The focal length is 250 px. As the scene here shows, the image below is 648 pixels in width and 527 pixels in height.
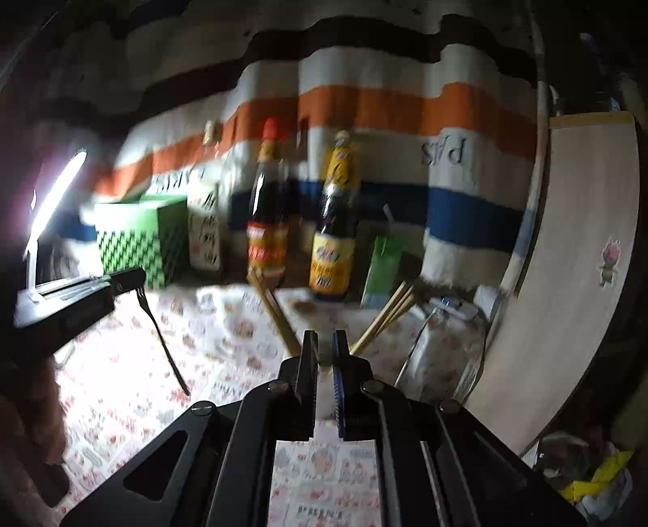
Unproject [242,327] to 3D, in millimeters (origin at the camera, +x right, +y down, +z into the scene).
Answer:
(-132, 87, 380)

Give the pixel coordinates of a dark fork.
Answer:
(162, 337)

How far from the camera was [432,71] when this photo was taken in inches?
10.25

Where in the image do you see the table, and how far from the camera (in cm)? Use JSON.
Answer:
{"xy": [133, 405], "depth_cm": 25.7}

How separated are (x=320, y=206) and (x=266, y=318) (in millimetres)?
186

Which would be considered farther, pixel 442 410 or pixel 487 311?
pixel 487 311

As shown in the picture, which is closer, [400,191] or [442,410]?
[442,410]

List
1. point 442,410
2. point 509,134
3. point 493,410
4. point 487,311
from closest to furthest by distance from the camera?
1. point 442,410
2. point 509,134
3. point 493,410
4. point 487,311

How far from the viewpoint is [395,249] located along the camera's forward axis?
13.33 inches

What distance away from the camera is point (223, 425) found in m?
0.064

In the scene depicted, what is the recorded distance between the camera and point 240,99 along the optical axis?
305 mm

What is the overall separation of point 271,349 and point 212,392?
0.412ft

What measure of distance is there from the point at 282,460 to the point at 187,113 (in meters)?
0.557

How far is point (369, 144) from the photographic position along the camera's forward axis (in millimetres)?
322

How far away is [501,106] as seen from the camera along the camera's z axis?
21.0cm

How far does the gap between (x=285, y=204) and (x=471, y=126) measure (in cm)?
28.1

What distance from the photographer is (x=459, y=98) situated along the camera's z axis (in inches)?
8.30

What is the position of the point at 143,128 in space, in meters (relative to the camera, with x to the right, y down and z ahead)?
(-0.318, -0.253, 0.293)

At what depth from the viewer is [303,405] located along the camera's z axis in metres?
0.073
